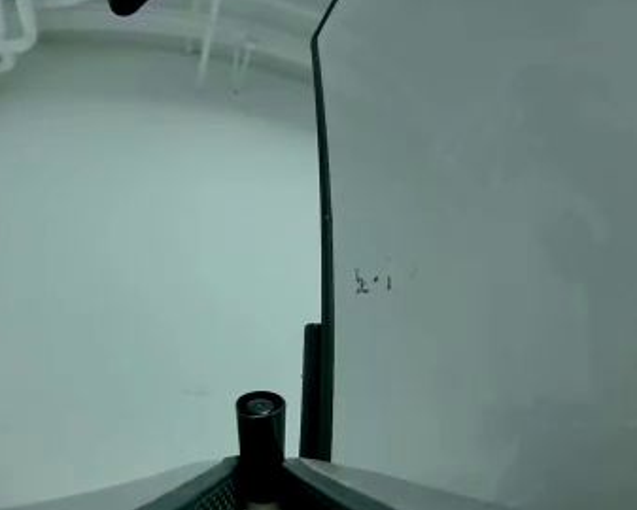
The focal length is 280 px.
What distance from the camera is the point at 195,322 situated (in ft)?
4.05

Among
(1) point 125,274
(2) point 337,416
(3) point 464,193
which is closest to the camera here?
(3) point 464,193

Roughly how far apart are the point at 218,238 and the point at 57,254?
0.84 meters

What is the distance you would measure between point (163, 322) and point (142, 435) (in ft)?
1.76

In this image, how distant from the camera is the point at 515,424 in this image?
0.363ft

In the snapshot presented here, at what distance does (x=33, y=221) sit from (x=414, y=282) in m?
1.74

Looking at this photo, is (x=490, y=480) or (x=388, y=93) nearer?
(x=490, y=480)

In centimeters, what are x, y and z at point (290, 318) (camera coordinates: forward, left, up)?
(146.3, 14.3, -32.9)

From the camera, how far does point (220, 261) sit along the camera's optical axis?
1417mm

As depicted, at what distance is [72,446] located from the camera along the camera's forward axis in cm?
75.5

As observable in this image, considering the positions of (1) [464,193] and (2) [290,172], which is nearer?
(1) [464,193]

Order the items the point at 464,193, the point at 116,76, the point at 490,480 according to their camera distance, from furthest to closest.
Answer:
the point at 116,76 > the point at 464,193 > the point at 490,480

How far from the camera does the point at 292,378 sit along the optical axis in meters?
1.33

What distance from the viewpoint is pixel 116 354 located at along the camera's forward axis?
3.315 ft

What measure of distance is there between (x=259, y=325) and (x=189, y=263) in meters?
0.48

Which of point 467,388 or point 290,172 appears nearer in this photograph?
point 467,388

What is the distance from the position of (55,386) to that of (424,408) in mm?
1447

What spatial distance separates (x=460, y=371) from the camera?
14.7cm

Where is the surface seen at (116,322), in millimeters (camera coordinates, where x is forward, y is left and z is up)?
(1065, 914, -281)

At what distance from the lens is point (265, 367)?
4.262 feet

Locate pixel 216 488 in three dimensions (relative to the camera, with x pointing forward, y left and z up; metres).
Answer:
(0.070, 0.031, -0.076)

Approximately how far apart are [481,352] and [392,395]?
0.232 ft

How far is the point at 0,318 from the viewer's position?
803 mm
